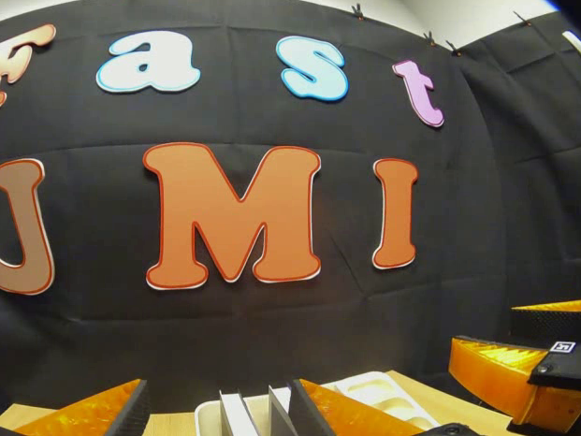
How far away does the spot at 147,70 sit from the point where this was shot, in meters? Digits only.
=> 0.521
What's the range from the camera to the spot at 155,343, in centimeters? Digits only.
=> 51.9
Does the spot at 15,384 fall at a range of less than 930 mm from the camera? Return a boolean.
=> True
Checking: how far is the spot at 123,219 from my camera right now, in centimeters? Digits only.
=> 49.1
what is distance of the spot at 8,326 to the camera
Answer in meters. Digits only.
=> 0.391
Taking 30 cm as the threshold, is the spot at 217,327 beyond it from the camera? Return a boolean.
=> True
